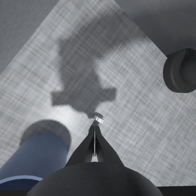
In the wrist camera, up or down from the end effector centerline, how far is the bolt? (in millimeters) Positive means up. 6
How far forward must the end effector still travel before its fingertips draw level with the bolt? (in millimeters) 35
Please report the left/right offset of the bolt from the gripper. (in millimeters) Positive means right. 6
